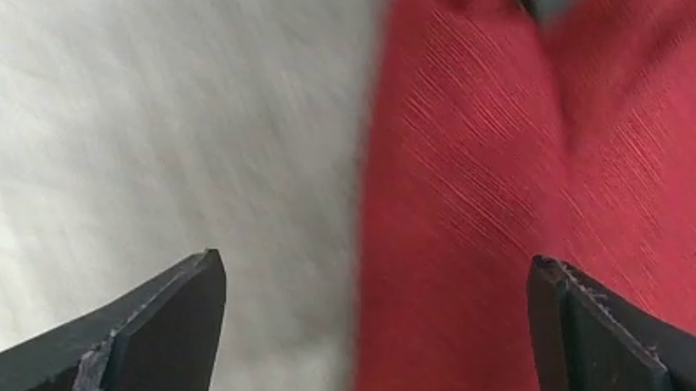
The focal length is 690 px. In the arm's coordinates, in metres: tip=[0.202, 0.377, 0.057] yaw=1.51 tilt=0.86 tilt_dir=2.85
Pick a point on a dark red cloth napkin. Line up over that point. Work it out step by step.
Dark red cloth napkin: at (661, 144)
Going straight down, the gripper lands at: (340, 253)
Error right in the picture ≈ 0.098 m
Error up in the picture ≈ 0.032 m
Picture right, in the arm's axes = (cos(yaw), sin(yaw)) = (cos(1.51), sin(1.51)) = (0.061, 0.998)
Picture up, in the arm's axes = (-sin(yaw), cos(yaw)) = (-0.998, 0.061)
Move = error right × picture right + error up × picture up = 0.098 × (0.061, 0.998) + 0.032 × (-0.998, 0.061) = (-0.026, 0.100) m
New position = tip + move = (0.202, 0.377) + (-0.026, 0.100) = (0.176, 0.477) m
Distance to move = √((-0.026)² + 0.100²) = 0.103 m
Lined up already (within 0.02 m)? 0.103 ≥ 0.02, so no
